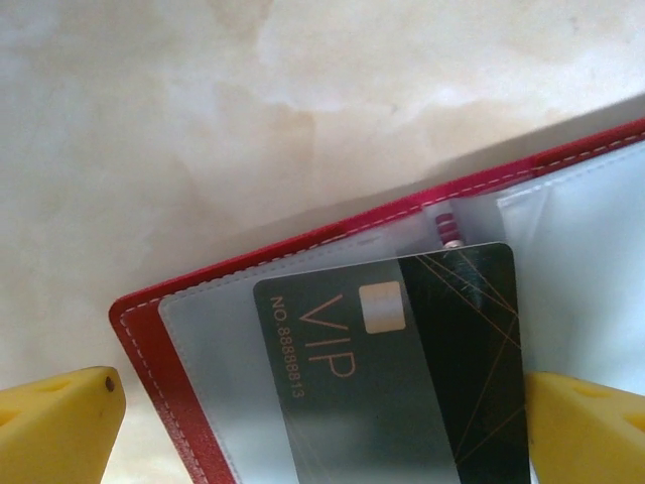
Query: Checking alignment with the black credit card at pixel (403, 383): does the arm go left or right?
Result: Right.
